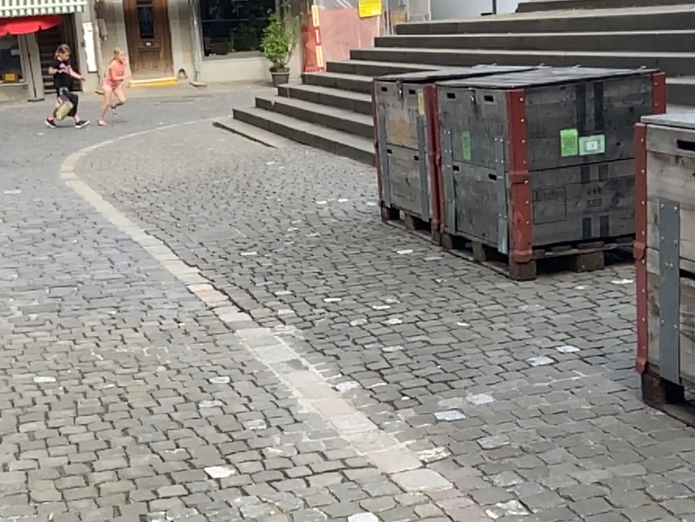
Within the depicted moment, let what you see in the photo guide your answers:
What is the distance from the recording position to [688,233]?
4.05 m

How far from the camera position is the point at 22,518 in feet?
12.2

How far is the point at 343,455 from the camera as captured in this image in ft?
13.6

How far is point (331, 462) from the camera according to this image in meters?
4.10

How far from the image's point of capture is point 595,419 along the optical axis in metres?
4.33

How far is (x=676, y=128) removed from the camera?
405cm

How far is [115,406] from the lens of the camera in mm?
4800

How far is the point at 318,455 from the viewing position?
13.7ft
